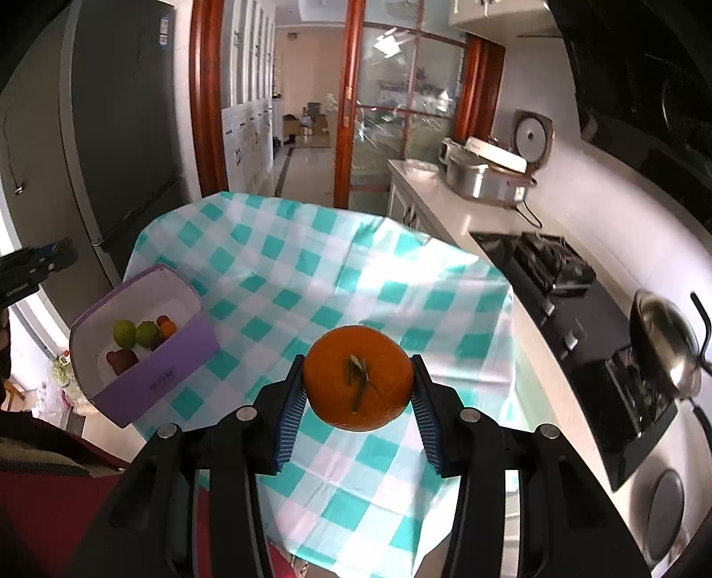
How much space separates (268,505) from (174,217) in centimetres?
66.2

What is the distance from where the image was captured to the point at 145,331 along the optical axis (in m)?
0.454

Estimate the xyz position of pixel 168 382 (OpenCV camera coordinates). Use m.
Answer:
(-0.356, 0.163, 0.408)

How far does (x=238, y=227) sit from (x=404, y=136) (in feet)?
3.660

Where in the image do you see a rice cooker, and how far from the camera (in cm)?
[531,137], 81.0 cm

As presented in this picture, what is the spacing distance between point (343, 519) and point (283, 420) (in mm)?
373

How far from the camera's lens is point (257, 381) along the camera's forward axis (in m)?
0.471

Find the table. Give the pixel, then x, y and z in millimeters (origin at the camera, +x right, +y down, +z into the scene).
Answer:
(312, 267), at (-111, -69, 660)

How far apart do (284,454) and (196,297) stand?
50.5 cm

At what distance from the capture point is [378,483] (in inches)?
13.90

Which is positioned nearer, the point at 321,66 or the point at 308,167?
the point at 308,167

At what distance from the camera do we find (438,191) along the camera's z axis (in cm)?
99.7

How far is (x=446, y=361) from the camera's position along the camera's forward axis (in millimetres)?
411

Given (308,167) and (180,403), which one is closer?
(180,403)

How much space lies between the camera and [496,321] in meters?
0.419

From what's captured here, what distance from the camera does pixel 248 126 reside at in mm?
1855

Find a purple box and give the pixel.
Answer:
[147,355]

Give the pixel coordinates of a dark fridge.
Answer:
(120,134)

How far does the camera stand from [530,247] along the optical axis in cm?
67.7

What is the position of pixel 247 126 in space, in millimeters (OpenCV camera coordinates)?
(-918, -1417, 1831)

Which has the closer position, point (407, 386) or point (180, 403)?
point (407, 386)
